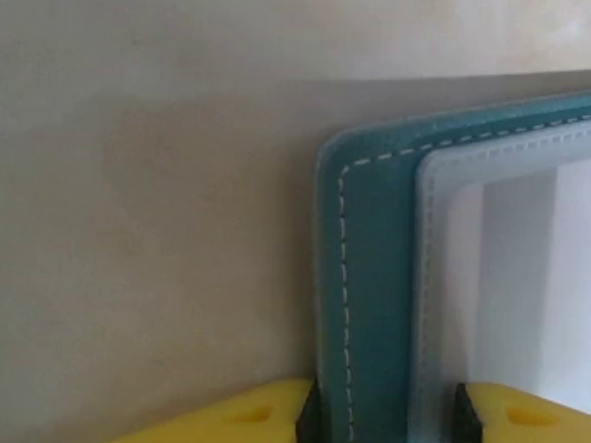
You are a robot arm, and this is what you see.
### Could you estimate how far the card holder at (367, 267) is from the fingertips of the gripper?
0.026 m

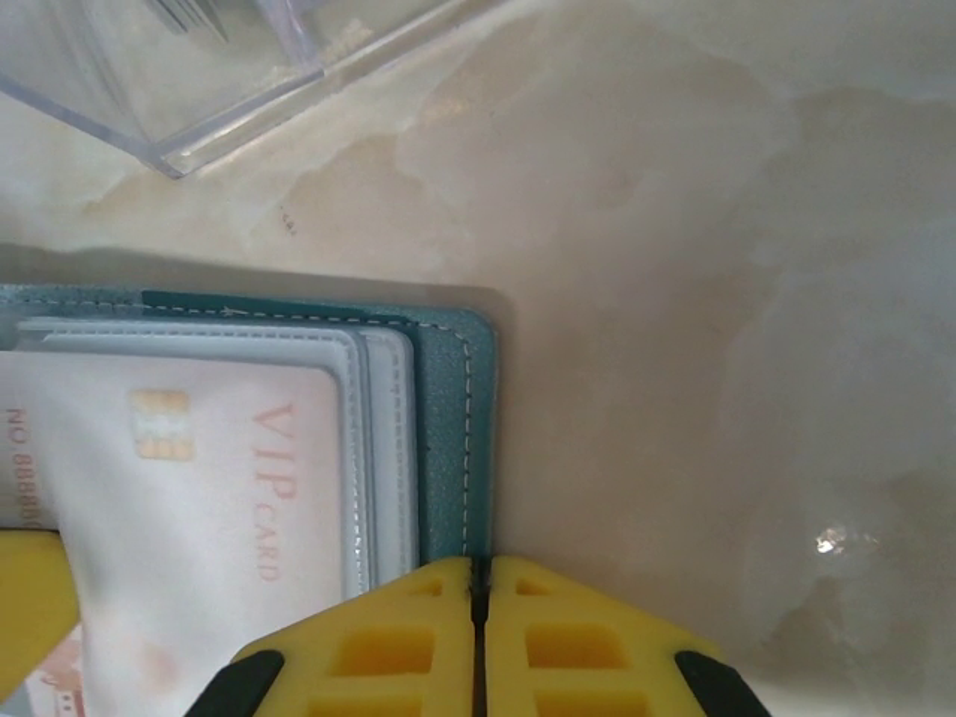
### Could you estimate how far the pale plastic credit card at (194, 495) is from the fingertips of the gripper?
0.047 m

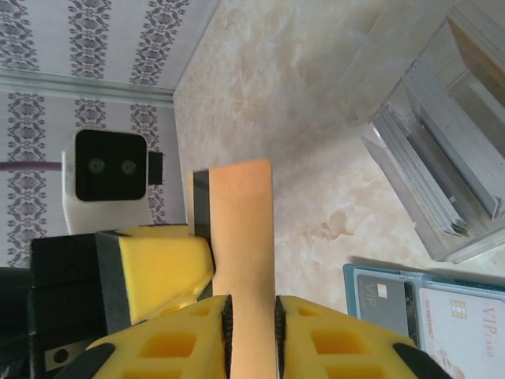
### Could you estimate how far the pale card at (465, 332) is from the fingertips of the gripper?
0.188 m

